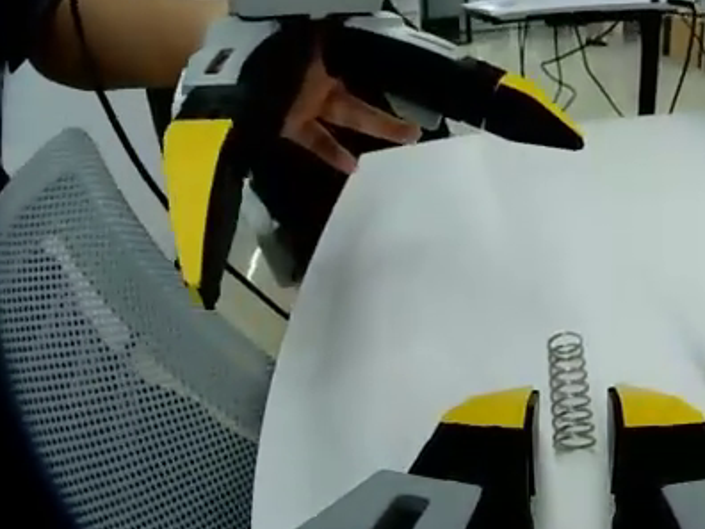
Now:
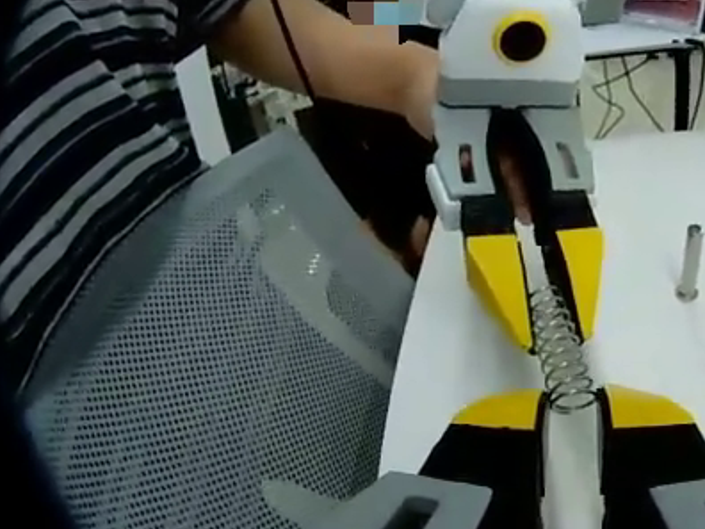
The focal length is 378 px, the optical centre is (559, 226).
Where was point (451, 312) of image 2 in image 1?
[318, 439]
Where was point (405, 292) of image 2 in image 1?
[258, 385]
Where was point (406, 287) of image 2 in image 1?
[260, 375]
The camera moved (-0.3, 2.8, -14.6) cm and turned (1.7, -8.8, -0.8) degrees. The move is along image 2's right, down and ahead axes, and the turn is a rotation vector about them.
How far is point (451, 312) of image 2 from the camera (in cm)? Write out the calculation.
Match in image 1: (318, 439)
Lens distortion: too large to triangulate
Depth by eye ≈ 27.8 cm
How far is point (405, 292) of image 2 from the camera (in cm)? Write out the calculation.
Match in image 1: (258, 385)
Lens distortion: too large to triangulate
Depth by eye ≈ 30.4 cm
